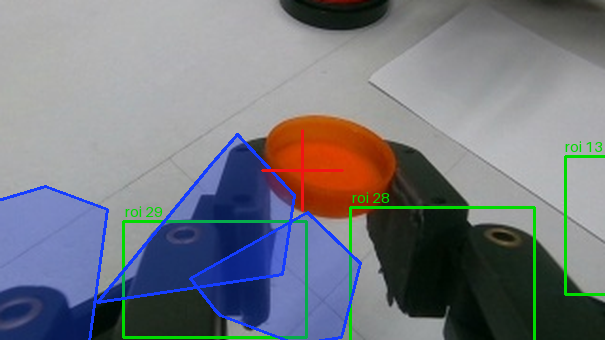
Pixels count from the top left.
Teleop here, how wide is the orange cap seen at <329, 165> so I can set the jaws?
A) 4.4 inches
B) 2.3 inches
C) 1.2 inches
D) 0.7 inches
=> C
